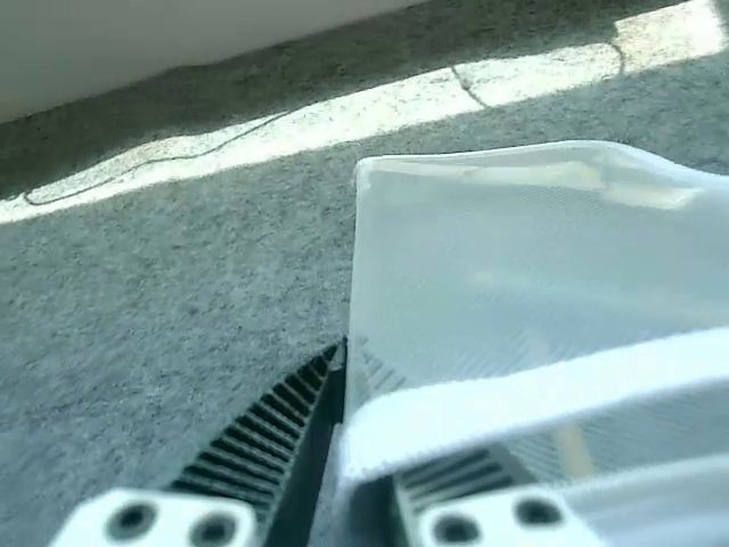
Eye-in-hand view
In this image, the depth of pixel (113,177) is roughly 0.360 m.
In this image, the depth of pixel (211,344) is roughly 0.253 m.
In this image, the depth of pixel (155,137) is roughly 0.377 m.
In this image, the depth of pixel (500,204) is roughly 0.245 m.
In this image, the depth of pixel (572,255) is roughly 0.222 m.
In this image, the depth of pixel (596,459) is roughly 0.179 m.
